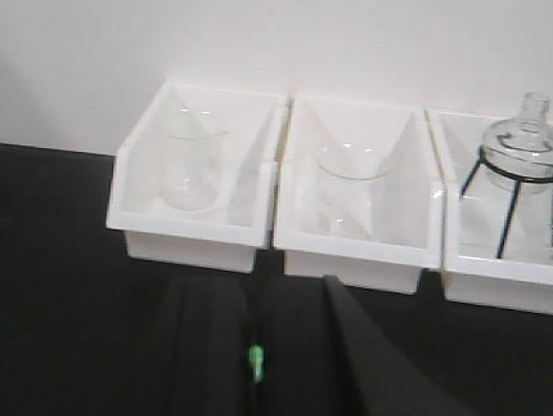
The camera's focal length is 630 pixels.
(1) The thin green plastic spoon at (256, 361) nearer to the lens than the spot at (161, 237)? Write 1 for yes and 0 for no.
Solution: 1
